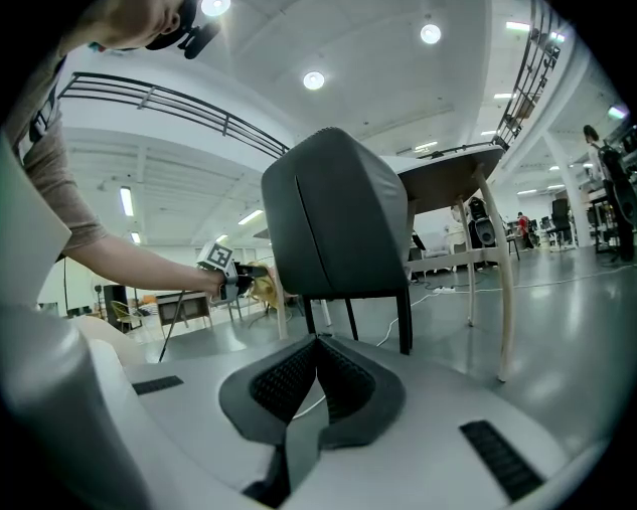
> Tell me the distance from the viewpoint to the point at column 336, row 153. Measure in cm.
Roughly 31 cm from the viewpoint.
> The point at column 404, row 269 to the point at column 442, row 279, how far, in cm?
Around 255 cm, point to point.
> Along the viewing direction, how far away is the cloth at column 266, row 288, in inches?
Around 18 in.
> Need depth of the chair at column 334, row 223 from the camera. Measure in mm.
346 mm or so.
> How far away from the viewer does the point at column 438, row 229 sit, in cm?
Approximately 288 cm.
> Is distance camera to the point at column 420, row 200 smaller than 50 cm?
no
